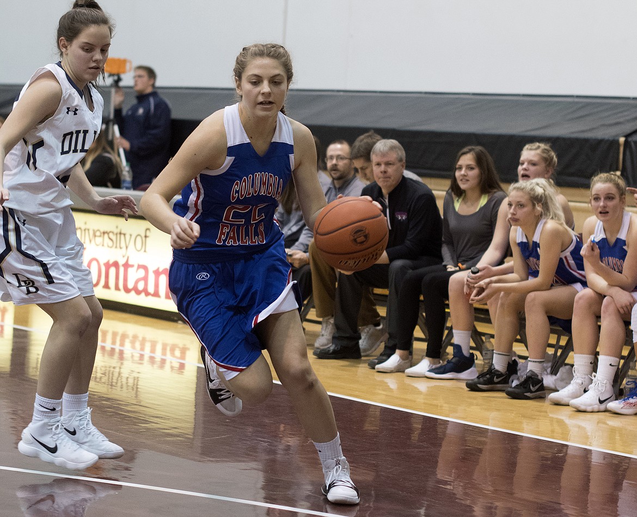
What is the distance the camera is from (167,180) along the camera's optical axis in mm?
6586

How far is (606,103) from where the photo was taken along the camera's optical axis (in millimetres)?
18437

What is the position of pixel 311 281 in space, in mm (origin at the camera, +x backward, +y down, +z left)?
(-14523, 188, 60)

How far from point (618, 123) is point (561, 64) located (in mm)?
3100

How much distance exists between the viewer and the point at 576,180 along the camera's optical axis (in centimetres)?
1667

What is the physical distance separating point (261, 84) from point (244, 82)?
121mm

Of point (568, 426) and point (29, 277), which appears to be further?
point (568, 426)

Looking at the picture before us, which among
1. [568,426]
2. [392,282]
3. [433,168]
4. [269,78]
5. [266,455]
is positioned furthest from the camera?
[433,168]

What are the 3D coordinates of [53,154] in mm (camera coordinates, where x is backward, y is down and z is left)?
(-7180, -417, 1065)

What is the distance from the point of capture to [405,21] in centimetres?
2241

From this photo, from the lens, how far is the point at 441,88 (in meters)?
21.8

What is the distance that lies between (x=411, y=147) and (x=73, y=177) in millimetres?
11179

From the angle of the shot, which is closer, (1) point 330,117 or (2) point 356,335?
(2) point 356,335

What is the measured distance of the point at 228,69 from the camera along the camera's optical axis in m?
26.0

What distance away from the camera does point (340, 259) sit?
7.23 metres

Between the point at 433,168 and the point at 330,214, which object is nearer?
the point at 330,214

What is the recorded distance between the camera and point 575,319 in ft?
36.1

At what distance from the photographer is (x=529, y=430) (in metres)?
9.52

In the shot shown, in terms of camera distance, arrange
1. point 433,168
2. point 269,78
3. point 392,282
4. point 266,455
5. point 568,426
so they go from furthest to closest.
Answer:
point 433,168 → point 392,282 → point 568,426 → point 266,455 → point 269,78

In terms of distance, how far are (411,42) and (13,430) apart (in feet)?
48.9

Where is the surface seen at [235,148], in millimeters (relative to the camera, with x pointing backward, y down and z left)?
(-6727, -415, 313)

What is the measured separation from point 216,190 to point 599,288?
4554mm

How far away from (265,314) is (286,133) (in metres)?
0.78
